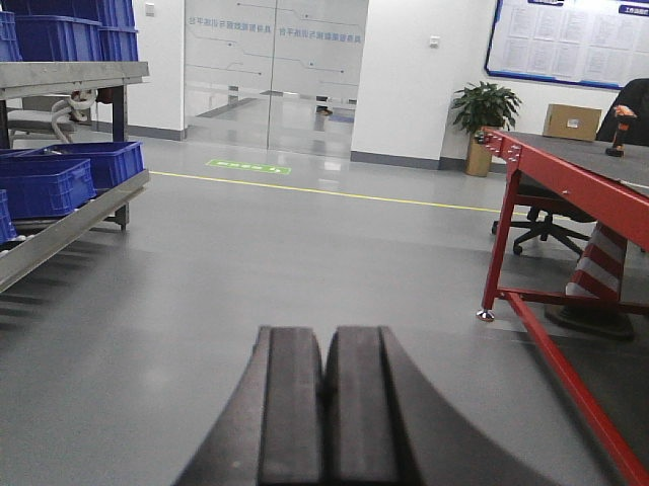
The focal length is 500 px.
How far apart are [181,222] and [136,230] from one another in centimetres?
27.9

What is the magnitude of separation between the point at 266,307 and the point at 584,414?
3.947 ft

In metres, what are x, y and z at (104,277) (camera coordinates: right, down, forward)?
(-0.976, 0.225, 2.219)

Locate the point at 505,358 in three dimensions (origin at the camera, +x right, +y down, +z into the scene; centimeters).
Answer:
(67.7, 50.3, 192.5)

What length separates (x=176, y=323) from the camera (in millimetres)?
1927

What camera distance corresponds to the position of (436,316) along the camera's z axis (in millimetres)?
2197

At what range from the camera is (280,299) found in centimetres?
219.1

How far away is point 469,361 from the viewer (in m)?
1.884

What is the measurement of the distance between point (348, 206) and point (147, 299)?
1.917 metres

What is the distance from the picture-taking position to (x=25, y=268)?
1.591 metres

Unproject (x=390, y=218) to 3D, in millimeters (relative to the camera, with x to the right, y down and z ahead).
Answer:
(448, -62, 3517)

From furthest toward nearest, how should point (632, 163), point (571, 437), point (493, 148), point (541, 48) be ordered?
1. point (541, 48)
2. point (493, 148)
3. point (632, 163)
4. point (571, 437)

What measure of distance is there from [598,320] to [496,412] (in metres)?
0.904

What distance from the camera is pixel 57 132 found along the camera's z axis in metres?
3.237

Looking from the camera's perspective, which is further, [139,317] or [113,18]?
[113,18]

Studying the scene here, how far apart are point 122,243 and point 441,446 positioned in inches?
108.25

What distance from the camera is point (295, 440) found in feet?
0.266

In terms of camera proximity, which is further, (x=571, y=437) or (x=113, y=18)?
(x=113, y=18)

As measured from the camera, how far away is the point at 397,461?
80 mm

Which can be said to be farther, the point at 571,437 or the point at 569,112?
the point at 569,112

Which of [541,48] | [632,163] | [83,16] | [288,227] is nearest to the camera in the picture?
[632,163]

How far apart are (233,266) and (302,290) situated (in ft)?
1.310

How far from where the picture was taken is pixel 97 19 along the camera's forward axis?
2.086m
